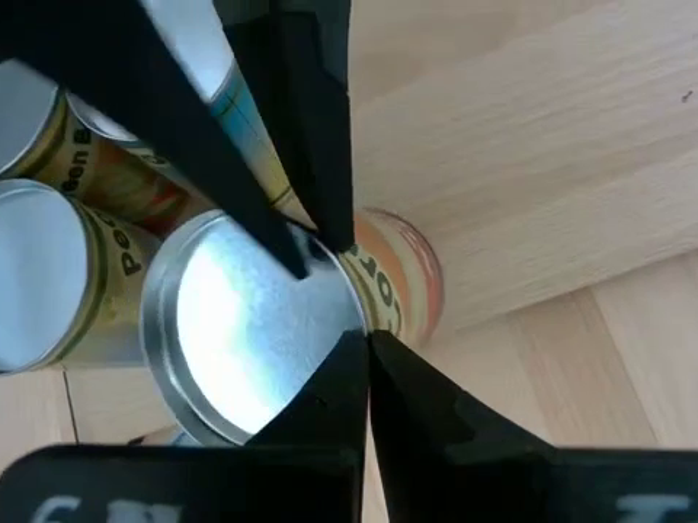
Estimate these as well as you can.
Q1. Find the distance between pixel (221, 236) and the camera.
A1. 5.0 in

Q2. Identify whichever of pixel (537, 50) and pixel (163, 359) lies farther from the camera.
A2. Pixel (537, 50)

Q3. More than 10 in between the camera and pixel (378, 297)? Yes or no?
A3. No

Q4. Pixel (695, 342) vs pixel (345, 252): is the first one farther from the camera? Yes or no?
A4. Yes

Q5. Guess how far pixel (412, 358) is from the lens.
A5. 3.5 in

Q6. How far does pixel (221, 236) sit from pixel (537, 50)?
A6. 7.8 in

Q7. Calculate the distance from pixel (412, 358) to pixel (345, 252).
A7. 1.5 in

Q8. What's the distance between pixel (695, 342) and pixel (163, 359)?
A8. 10.0 in

